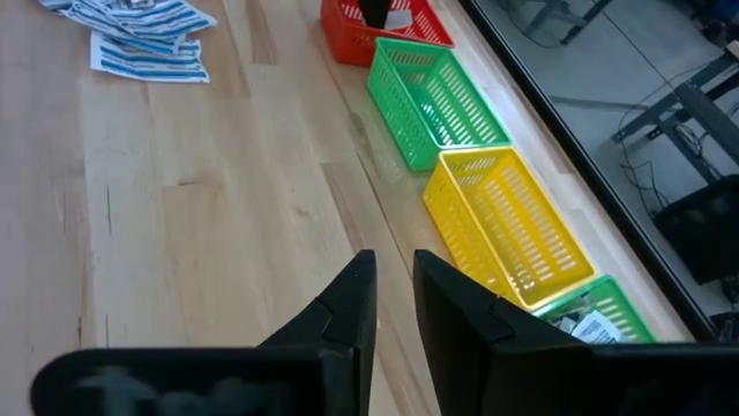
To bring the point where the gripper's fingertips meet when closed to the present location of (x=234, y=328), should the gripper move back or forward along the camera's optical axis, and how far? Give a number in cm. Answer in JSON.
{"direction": "forward", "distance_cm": 13.3}

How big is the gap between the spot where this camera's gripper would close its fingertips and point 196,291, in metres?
0.187

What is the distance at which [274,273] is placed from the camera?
27.4 centimetres

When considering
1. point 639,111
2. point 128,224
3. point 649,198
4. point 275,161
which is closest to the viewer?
point 128,224

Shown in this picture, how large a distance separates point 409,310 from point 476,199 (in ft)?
0.542

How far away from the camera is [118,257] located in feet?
0.774

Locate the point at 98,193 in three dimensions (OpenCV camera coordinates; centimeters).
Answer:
(-18.2, -0.7, 25.1)

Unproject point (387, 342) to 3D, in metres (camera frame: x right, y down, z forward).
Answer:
(0.015, 0.104, 0.282)

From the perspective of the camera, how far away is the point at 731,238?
2.050m

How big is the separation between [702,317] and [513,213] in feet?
0.930

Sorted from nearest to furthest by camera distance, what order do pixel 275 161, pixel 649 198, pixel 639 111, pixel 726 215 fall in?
pixel 275 161
pixel 726 215
pixel 649 198
pixel 639 111

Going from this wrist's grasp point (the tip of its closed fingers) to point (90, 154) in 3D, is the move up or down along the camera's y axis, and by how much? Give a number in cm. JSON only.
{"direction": "up", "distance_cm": 5.4}

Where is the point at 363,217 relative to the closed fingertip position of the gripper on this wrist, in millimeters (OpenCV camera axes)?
(-15, -7, 227)

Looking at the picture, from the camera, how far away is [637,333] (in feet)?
1.094

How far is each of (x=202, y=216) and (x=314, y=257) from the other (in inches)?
3.46

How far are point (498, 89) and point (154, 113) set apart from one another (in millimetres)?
477

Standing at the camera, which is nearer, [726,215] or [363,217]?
[363,217]

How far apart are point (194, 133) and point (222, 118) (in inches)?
1.19

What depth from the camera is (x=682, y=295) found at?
457 millimetres

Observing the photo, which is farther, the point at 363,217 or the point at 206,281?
the point at 363,217

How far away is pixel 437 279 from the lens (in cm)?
8.4

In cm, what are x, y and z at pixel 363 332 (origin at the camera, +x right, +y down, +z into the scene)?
(-0.1, 2.1, 6.2)

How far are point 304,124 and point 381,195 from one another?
0.103 meters

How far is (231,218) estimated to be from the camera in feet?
0.926

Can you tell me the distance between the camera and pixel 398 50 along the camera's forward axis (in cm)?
42.1

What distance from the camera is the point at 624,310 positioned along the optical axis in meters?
0.341

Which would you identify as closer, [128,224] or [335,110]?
[128,224]
